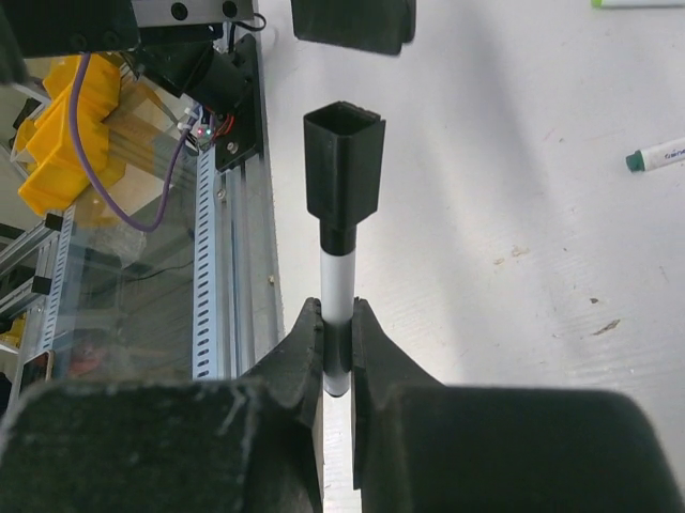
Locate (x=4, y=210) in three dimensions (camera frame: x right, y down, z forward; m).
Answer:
(-1.867, -0.272, 2.267)

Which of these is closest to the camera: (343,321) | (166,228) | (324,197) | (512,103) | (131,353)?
(324,197)

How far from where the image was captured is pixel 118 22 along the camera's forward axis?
0.143 m

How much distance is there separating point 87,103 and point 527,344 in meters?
0.806

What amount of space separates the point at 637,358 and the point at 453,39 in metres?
0.285

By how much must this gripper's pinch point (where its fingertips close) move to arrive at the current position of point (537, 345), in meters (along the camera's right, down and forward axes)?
(0.117, 0.034, 0.098)

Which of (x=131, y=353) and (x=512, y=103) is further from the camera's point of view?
(x=131, y=353)

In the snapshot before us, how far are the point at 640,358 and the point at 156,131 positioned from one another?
677 mm

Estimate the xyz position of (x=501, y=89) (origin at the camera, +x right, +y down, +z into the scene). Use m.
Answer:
(0.120, -0.129, 0.314)

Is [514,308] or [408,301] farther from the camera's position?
[408,301]

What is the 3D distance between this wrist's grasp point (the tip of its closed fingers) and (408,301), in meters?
0.164

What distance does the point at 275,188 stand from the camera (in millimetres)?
430

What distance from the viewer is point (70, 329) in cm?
61.8

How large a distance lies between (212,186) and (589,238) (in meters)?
0.402

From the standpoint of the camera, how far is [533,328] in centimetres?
25.2

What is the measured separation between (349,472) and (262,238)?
0.230m

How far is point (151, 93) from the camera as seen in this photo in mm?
706

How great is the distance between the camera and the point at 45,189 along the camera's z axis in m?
0.700

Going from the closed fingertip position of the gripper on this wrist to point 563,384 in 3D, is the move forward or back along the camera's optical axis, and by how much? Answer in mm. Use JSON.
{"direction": "forward", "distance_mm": 85}

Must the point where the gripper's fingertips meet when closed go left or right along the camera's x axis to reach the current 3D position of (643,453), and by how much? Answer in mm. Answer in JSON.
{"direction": "right", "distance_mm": 24}

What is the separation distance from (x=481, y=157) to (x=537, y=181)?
47 millimetres

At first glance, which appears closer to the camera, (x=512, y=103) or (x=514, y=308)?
(x=514, y=308)

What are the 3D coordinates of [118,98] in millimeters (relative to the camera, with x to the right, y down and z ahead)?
(-426, -303, 777)

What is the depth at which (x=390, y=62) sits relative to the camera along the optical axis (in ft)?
1.279

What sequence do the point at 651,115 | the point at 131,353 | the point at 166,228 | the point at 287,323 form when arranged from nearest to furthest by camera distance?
the point at 651,115, the point at 287,323, the point at 131,353, the point at 166,228

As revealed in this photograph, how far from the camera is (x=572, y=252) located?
25.3 cm

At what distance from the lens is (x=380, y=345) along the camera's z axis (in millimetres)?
99
